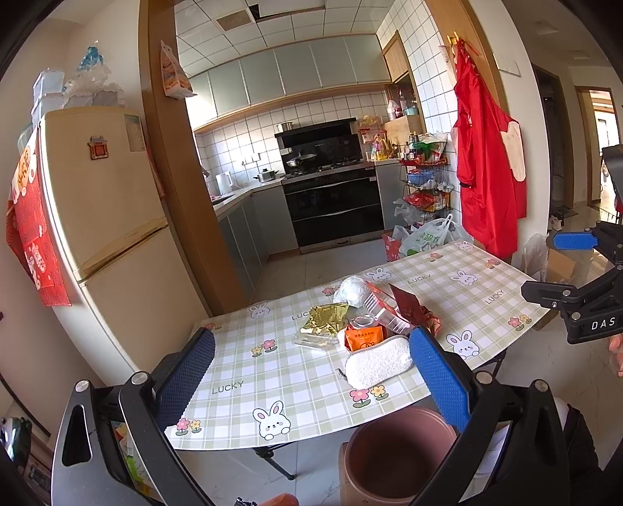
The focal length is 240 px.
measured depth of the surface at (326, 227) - 94 in
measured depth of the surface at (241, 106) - 81 in
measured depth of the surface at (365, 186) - 87 in
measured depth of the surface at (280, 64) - 73 in
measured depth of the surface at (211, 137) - 97 in
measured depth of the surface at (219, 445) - 15 in
